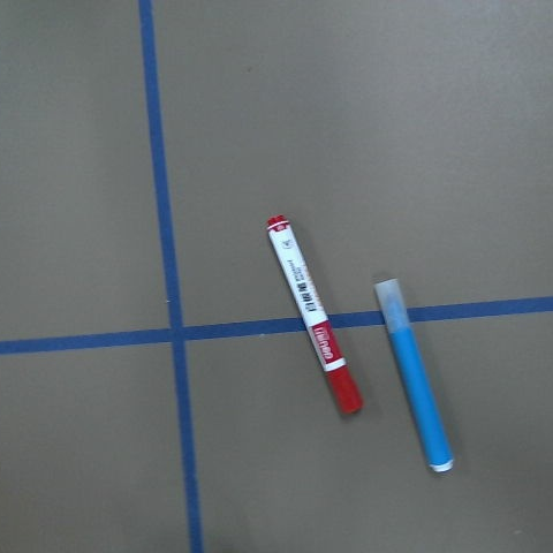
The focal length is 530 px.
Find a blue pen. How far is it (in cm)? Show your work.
Position in the image: (433, 438)
Edges: (384, 281), (443, 470)
Apparent size = √((443 − 384)² + (470 − 281)²) = 198 px
Real size ≈ 13.1 cm
Depth = focal length × real size / apparent size = 530 × 13.1 / 198 = 35.1 cm
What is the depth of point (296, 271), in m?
0.354
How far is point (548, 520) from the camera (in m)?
0.358
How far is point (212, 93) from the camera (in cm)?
39.0
